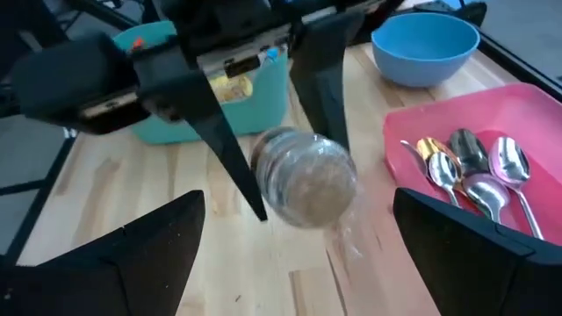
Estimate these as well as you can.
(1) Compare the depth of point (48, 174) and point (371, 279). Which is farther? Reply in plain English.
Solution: That's point (48, 174).
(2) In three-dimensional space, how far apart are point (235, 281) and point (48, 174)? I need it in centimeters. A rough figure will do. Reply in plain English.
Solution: Around 36 centimeters, point to point.
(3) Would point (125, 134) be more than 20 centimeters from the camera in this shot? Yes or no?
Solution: yes
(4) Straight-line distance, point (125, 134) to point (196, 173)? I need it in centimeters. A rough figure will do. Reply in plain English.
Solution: approx 17 centimeters
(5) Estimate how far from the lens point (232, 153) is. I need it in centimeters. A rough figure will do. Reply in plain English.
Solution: Approximately 13 centimeters.
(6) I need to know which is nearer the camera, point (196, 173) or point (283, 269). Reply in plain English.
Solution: It looks like point (283, 269) is nearer.
